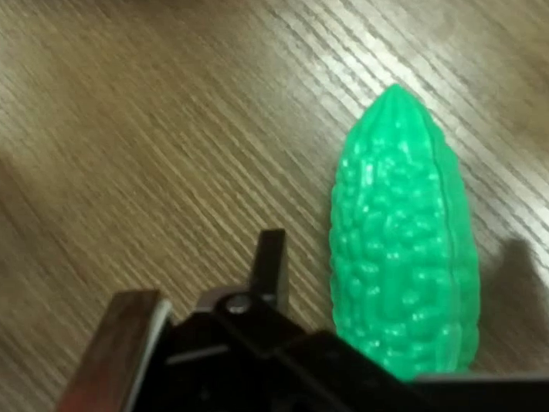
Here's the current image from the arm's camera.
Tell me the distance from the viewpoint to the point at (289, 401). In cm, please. around 9.2 centimetres
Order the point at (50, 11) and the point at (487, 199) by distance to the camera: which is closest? the point at (487, 199)
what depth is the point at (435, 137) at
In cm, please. around 16.2 centimetres
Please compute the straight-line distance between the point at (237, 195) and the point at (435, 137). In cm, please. around 7.4 centimetres
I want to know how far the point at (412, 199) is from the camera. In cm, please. around 15.2 centimetres
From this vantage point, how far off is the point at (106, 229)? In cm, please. around 20.6 centimetres
